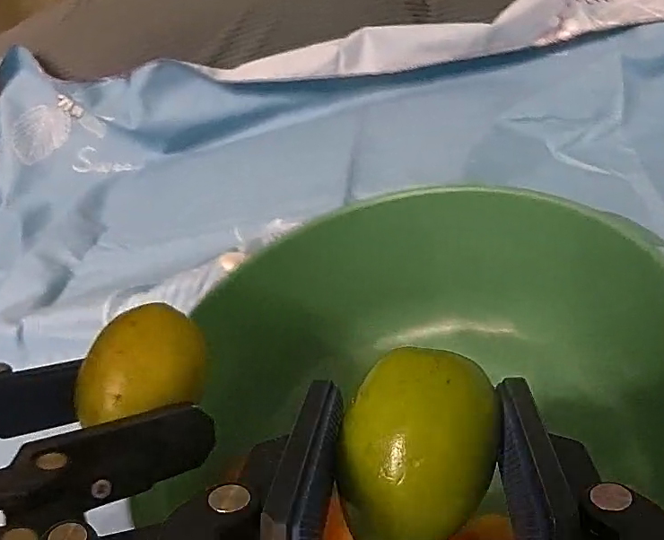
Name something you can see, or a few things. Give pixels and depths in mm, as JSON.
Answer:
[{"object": "green bowl", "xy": [511, 284], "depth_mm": 242}, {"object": "greener mango", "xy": [417, 455], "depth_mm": 97}]

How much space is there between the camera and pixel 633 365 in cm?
19.4

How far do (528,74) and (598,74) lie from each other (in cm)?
9.4

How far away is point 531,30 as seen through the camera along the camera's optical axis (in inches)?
17.43

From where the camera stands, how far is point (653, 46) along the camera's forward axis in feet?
1.247

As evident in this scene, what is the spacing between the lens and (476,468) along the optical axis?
100 mm

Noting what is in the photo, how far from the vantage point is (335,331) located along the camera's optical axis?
10.75 inches

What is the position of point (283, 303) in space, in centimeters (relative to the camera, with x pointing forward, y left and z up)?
(26.0, 2.3, -1.6)

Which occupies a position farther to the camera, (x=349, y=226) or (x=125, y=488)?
(x=349, y=226)

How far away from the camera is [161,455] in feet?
0.423

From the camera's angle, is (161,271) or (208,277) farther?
(161,271)

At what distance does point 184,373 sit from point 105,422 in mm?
26

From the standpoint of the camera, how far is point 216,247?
0.405 m

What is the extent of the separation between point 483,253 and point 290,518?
187 mm

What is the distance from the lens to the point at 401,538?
0.099 metres

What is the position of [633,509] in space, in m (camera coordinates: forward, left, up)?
(0.070, -0.045, -0.038)

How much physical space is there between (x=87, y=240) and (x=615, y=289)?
1.414 feet
